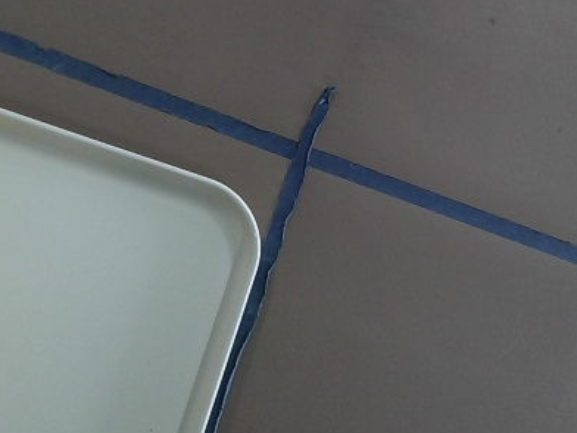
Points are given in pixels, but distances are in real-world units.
**distance from the spot at pixel (211, 270) to the spot at pixel (187, 391)?**
5.8 centimeters or so.

**What depth does the camera see the spot at pixel (320, 395) at?**
The spot at pixel (320, 395) sits about 34.4 centimeters away.

**What depth would a depth sensor at the camera report for the spot at pixel (351, 416)?**
Looks like 34.5 centimeters.

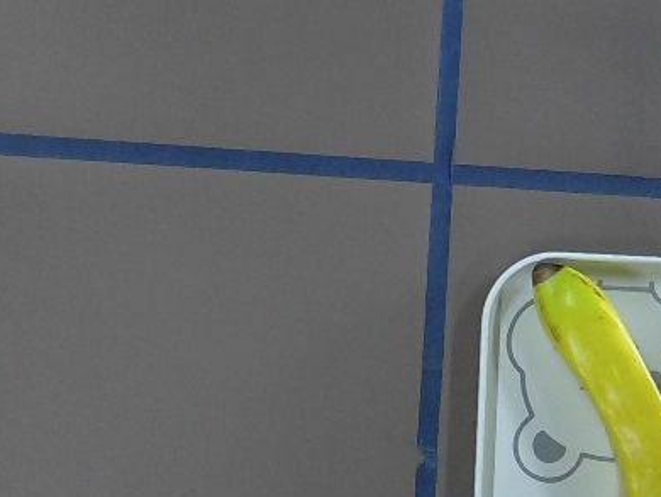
**distance from the spot at pixel (546, 240) to the spot at pixel (660, 106)?**
8.7 centimeters or so.

**What depth does the camera see the spot at pixel (500, 221) at?**
The spot at pixel (500, 221) sits about 37.8 centimeters away.

**What depth would a depth sensor at the camera report for the spot at pixel (546, 240)?**
Looks like 37.8 centimeters.

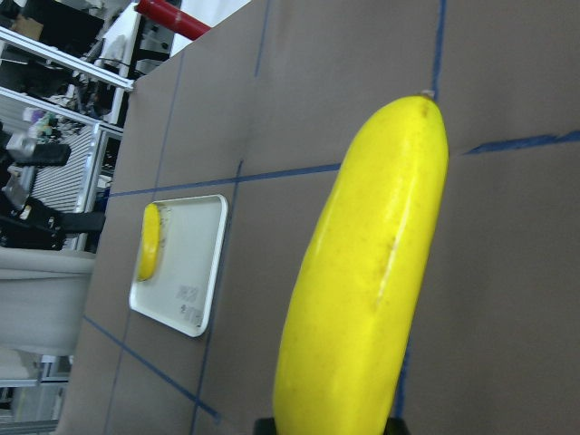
**distance from the spot at pixel (60, 340) to the spot at pixel (56, 285)?**
24.8 centimeters or so.

**What depth does the camera see the spot at pixel (304, 130) at?**
The spot at pixel (304, 130) sits about 65.8 centimeters away.

**What depth would a depth sensor at the camera report for the spot at pixel (493, 331)?**
Looks like 37.9 centimeters.

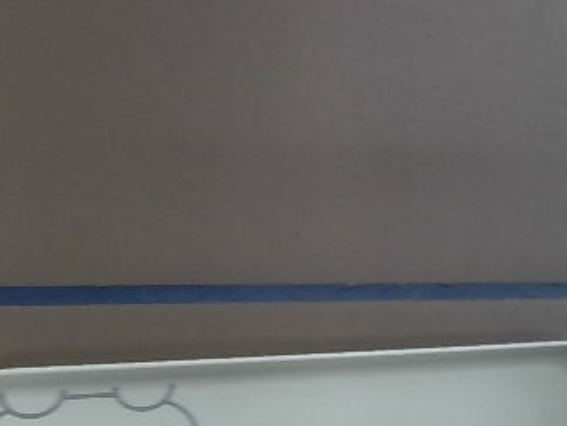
**distance from the spot at pixel (302, 402) to the spot at pixel (179, 311)?**
8.3 centimeters or so.

**What depth does the camera see the spot at pixel (209, 331) at?**
The spot at pixel (209, 331) sits about 43.0 centimeters away.

**What depth would a depth sensor at the camera report for the spot at pixel (96, 250)?**
Looks like 41.9 centimeters.

